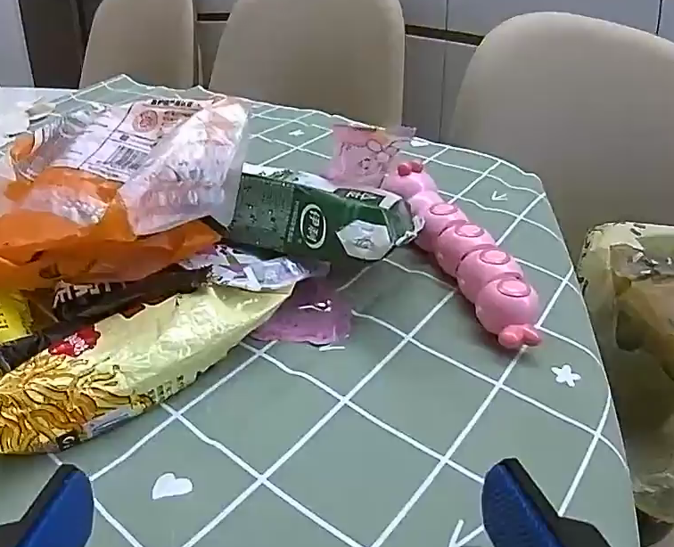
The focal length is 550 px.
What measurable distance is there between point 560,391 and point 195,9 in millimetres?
1397

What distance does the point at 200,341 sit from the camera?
0.216m

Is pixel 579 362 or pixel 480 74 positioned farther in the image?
pixel 480 74

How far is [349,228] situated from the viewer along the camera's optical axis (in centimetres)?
24.2

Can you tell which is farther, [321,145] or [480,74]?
[480,74]

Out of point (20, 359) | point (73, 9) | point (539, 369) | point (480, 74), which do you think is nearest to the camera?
point (20, 359)

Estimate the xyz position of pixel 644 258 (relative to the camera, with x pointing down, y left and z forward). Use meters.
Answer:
(-0.017, -0.244, 0.386)

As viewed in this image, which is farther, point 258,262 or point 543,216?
point 543,216

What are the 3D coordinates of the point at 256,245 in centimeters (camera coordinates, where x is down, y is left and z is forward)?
(-1.4, 3.9, 26.3)

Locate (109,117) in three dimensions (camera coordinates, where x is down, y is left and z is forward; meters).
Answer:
(-0.093, 0.128, 0.286)

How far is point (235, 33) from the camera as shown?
1.046 meters

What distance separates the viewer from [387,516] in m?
0.176

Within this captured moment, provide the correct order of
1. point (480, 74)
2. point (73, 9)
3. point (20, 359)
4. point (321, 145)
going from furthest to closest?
point (73, 9) → point (480, 74) → point (321, 145) → point (20, 359)

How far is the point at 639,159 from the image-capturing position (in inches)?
22.44

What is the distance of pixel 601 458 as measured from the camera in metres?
0.196

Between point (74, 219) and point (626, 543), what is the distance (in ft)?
0.883

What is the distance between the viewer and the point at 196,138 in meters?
0.240

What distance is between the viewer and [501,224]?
345mm

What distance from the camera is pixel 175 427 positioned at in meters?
0.205

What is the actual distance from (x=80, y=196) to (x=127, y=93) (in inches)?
17.52

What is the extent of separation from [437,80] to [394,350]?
0.977 meters

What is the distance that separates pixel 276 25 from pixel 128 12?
551 mm

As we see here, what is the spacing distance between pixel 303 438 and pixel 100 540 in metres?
0.086
